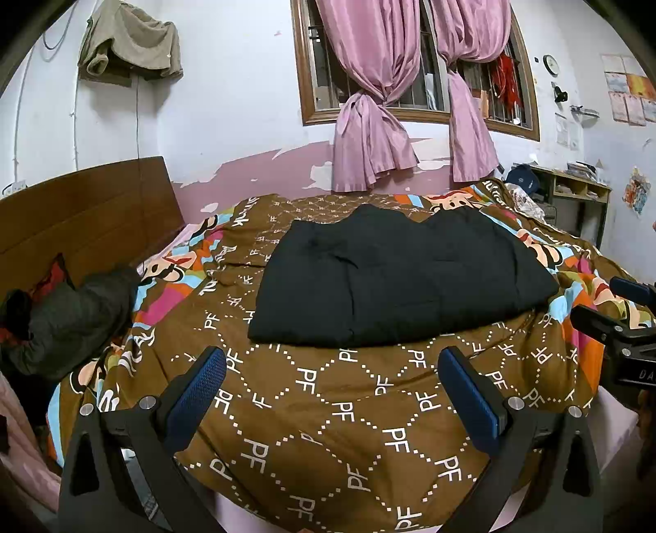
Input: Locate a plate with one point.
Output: not in this picture
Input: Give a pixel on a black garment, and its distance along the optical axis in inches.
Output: x=394, y=283, 13 inches
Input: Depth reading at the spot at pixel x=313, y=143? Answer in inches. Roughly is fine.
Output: 50
